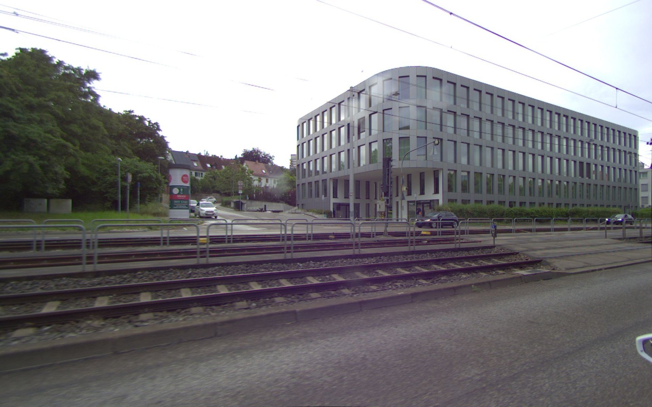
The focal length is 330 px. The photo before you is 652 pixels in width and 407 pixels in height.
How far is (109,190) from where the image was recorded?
2713cm

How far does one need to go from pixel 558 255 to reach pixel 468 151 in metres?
36.2

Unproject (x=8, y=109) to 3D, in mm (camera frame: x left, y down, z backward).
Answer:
(19812, -5748, -20703)

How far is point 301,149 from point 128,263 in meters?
54.6

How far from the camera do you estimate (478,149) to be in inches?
1761

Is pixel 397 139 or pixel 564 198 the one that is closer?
pixel 397 139

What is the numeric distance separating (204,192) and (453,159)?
183 ft

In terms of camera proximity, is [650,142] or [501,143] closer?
[650,142]

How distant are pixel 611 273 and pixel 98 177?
32.9 meters

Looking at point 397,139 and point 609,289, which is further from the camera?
point 397,139

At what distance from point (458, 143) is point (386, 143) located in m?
9.38

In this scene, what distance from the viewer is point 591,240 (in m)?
14.7

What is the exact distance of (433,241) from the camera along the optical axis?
518 inches

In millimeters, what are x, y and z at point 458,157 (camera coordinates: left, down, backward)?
(-16324, -5906, -42017)

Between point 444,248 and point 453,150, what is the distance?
110 ft

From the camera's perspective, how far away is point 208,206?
104 feet

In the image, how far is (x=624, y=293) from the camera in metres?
5.87

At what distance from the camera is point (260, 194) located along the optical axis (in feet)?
247

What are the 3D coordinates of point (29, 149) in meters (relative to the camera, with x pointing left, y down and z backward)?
(17.12, -3.11, -19.16)

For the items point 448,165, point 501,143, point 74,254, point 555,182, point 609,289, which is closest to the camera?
point 609,289

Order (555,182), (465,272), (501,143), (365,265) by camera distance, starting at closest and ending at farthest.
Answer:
(465,272)
(365,265)
(501,143)
(555,182)

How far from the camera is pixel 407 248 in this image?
10.7 metres

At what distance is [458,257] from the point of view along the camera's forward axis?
396 inches
